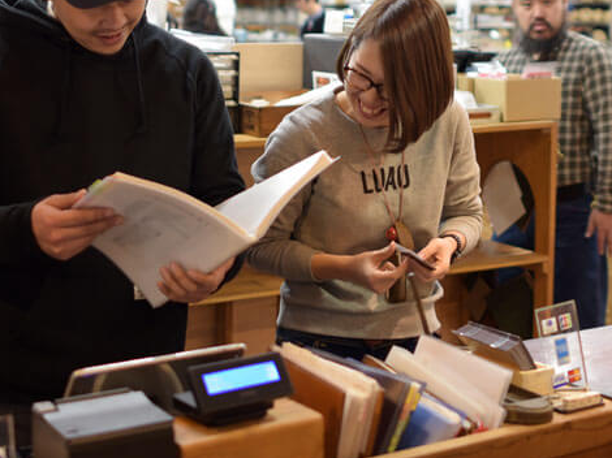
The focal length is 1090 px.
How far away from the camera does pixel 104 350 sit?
194 cm

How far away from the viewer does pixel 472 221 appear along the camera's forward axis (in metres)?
2.43

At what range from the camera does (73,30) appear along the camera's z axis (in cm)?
189

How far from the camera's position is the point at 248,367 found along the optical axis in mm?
1531

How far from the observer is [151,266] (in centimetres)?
183

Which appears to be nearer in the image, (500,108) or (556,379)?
(556,379)

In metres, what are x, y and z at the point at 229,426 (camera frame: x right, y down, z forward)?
(-0.10, 0.27, 1.49)

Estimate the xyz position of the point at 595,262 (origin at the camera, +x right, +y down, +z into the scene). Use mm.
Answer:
(1123, 128, 4270)

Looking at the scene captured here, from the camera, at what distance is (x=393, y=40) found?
2.11 metres

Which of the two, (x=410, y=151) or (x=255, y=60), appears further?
(x=255, y=60)

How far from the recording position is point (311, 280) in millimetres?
2239

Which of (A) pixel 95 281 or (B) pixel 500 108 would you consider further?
(B) pixel 500 108

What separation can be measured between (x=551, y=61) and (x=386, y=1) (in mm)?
2211

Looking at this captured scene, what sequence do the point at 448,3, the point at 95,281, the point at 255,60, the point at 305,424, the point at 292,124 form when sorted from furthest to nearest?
the point at 448,3, the point at 255,60, the point at 292,124, the point at 95,281, the point at 305,424

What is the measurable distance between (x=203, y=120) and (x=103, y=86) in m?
0.21

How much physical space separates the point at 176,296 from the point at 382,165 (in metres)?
0.64

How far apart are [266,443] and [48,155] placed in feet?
2.25

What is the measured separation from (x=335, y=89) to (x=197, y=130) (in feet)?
1.36

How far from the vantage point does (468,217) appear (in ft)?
8.00

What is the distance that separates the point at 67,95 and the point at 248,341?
2125 millimetres

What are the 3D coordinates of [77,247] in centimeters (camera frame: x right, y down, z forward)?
(-36, 3, 173)

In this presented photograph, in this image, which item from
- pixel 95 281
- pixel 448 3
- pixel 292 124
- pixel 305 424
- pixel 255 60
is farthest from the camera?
pixel 448 3

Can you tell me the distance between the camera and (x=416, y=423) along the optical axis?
5.54 feet
